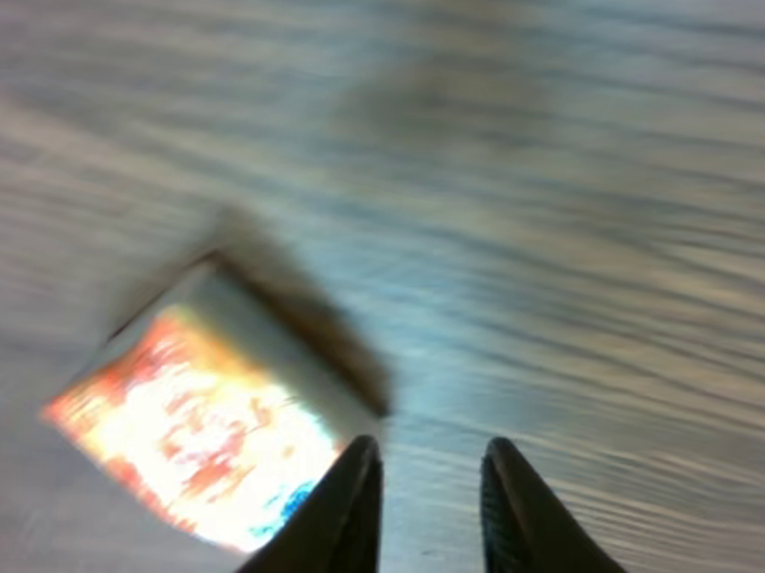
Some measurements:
Question: how far from the box at pixel (204, 412) are the gripper tips right now
Roughly is fine.
Answer: 0.07m

